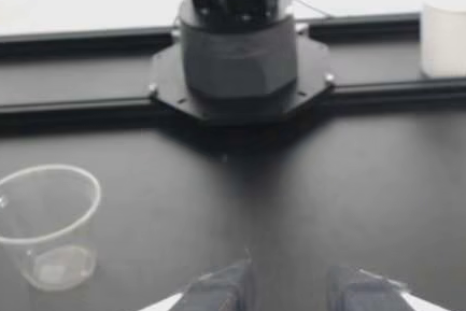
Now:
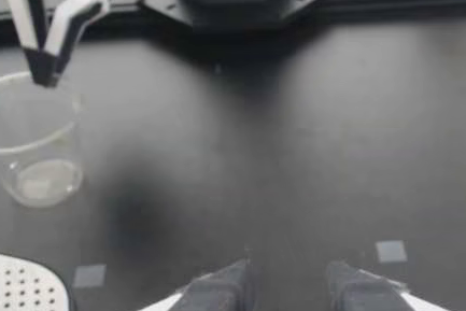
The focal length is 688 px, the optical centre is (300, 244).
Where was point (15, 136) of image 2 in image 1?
[33, 223]
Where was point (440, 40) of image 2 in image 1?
[434, 130]
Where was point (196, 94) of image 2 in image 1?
[204, 182]
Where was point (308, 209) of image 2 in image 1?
[309, 292]
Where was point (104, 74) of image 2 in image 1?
[118, 164]
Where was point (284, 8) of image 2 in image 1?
[287, 102]
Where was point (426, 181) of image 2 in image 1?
[421, 265]
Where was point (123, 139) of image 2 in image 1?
[134, 225]
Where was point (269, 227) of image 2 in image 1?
[272, 310]
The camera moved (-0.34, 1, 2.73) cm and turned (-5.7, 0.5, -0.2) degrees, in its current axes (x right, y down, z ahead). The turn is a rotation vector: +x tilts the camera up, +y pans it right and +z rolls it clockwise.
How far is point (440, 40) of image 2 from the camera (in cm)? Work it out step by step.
In image 1: (434, 130)
Lens distortion: small
Without the rotation = (434, 130) rotated by (5.7, -0.5, 0.2) degrees = (431, 59)
Parallax in y = 59 - 40 = 19 px
Pixels from centre = 59 - 244 = -185 px
Depth = (focal length * move down - pixels from centre * move ahead) / parallax = (688 * 1 - (-185) * 2.73) / 19 = (688 - (-505.05)) / 19 = 1193.05 / 19 = 62.8 cm
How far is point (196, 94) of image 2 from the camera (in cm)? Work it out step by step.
In image 1: (204, 182)
Lens distortion: small
Without the rotation = (204, 182) rotated by (5.7, -0.5, 0.2) degrees = (197, 112)
Parallax in y = 112 - 94 = 18 px
Pixels from centre = 112 - 244 = -132 px
Depth = (focal length * move down - pixels from centre * move ahead) / parallax = (688 * 1 - (-132) * 2.73) / 18 = (688 - (-360.36)) / 18 = 1048.36 / 18 = 58.2 cm
